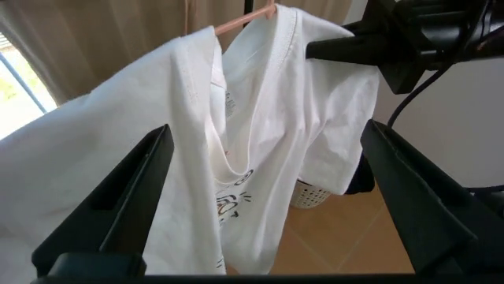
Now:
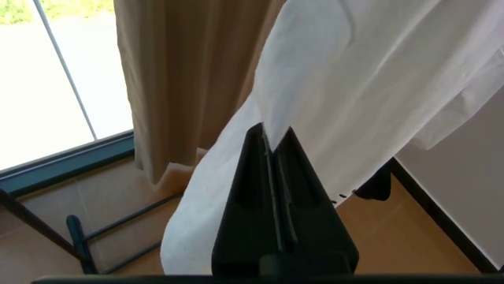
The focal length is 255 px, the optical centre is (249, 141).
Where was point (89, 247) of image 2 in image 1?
out of view
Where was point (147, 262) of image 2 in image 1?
out of view
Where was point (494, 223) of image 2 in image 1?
[487, 184]
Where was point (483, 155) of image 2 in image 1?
[456, 121]
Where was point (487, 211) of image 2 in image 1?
[476, 173]
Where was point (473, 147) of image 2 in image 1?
[446, 116]
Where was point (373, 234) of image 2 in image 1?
[373, 223]
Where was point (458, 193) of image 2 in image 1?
[447, 162]
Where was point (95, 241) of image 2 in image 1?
out of view
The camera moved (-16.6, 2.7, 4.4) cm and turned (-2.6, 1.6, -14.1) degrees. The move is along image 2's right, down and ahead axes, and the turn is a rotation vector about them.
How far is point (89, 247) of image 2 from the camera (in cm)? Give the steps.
In image 1: out of view, so can't triangulate
Estimated depth ≈ 106.3 cm
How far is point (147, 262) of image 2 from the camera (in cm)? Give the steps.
In image 1: out of view, so can't triangulate
Estimated depth ≈ 108.4 cm
